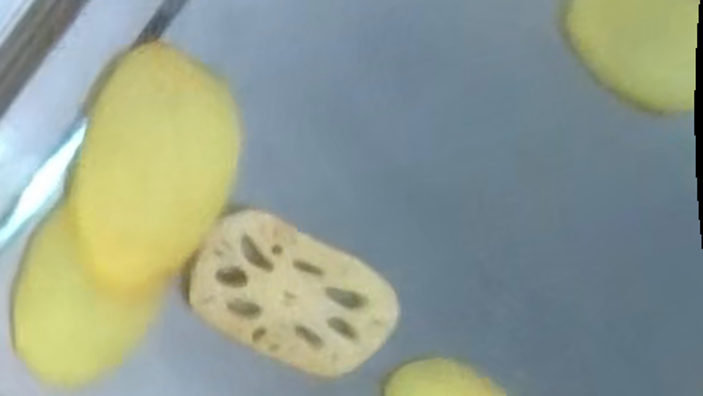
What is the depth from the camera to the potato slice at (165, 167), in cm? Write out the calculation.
Edges: (186, 54), (115, 290)
Real span across the line of sight ≈ 8.4 cm
Apparent span = √((186 - 115)² + (290 - 54)²) = 246 px
Focal length ≈ 1020 px
Depth = focal length · real span / apparent span = 1020 · 8.4 / 246 = 34.8 cm
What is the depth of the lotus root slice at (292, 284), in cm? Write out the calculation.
Edges: (199, 250), (384, 345)
Real span across the line of sight ≈ 7.4 cm
Apparent span = √((384 - 199)² + (345 - 250)²) = 208 px
Depth = focal length · real span / apparent span = 1020 · 7.4 / 208 = 36.3 cm
